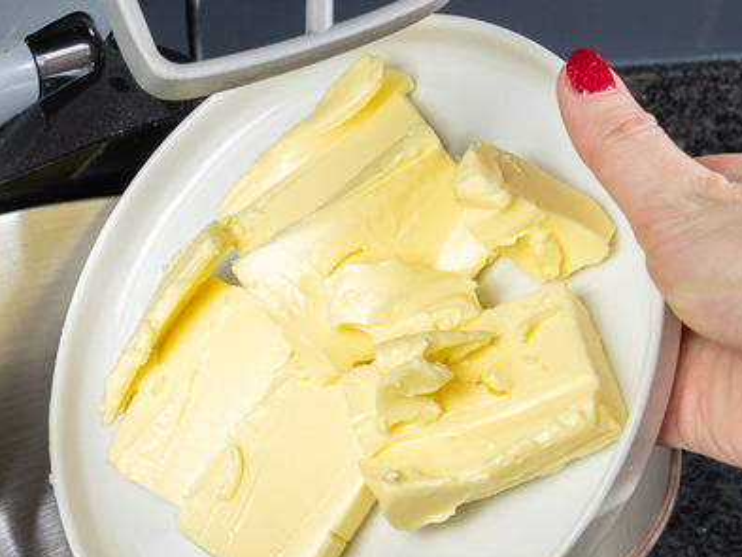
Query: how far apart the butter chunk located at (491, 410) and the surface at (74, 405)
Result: Roughly 0.183m.
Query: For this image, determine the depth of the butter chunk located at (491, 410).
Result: Roughly 0.573m.
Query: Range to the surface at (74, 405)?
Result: Roughly 0.712m.
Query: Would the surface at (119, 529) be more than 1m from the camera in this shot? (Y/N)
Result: N.
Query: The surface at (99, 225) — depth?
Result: Roughly 0.730m.
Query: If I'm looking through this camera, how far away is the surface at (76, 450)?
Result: Roughly 0.705m.
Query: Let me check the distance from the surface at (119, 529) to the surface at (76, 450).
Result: Roughly 0.031m.
